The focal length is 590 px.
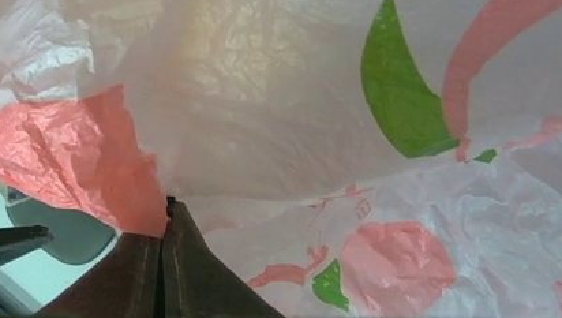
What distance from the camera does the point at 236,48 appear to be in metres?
0.133

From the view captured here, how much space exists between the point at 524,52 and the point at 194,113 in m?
0.074

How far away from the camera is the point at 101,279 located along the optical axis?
0.300ft

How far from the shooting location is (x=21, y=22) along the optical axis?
113mm

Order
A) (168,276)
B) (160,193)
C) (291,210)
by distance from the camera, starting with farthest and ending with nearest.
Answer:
(291,210), (160,193), (168,276)

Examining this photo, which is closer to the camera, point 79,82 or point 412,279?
point 79,82

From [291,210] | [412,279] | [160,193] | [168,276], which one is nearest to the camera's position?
[168,276]

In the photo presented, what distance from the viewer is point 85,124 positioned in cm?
11.2

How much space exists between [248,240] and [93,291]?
71 mm

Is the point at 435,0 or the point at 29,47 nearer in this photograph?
the point at 29,47

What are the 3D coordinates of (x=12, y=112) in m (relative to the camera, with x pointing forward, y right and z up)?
(0.112, -0.054, 0.009)

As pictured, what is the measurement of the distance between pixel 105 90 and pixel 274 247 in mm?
69

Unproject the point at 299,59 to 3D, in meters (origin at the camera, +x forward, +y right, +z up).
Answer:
(0.136, 0.004, 0.022)

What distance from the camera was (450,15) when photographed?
135mm

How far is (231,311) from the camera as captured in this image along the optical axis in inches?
3.26

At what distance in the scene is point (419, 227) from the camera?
0.180 m

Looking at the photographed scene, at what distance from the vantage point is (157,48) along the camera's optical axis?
124 mm

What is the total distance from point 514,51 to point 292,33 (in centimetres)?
4.9

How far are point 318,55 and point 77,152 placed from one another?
0.190 ft

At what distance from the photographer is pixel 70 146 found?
0.113 metres

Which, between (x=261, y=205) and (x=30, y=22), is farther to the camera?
(x=261, y=205)

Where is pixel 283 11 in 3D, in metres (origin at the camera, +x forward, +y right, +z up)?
(0.133, 0.000, 0.033)
